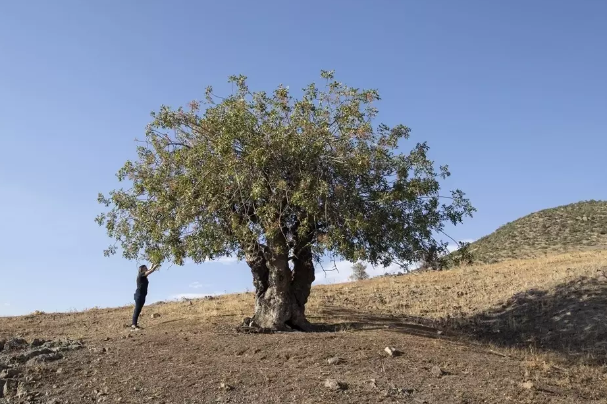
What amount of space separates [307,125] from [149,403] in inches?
288

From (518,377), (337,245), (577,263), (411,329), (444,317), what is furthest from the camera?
(577,263)

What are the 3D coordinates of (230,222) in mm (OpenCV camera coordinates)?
(-1872, 532, 14622)

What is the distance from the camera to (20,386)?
33.9ft

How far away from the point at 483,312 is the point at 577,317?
3.18 metres

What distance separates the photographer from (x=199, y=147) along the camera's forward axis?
1387 cm

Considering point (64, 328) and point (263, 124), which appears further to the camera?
point (64, 328)

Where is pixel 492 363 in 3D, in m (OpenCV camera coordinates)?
(3.98, 3.40, 12.10)

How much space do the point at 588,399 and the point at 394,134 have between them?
7535 millimetres

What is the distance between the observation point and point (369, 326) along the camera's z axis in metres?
15.8

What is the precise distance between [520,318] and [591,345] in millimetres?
3327

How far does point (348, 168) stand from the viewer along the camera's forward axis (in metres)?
13.6

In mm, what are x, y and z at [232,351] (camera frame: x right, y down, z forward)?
(-1514, 3183, 12190)

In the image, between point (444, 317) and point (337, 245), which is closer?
point (337, 245)

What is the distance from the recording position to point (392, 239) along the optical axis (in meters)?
14.0

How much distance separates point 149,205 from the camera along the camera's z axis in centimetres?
1478

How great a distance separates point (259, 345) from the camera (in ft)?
41.0

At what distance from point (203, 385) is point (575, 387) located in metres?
7.15

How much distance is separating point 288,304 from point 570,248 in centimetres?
3562

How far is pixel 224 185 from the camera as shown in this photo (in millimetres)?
13701

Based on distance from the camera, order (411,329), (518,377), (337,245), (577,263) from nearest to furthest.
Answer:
(518,377) < (337,245) < (411,329) < (577,263)

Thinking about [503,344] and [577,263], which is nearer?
[503,344]

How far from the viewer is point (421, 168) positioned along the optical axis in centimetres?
1477
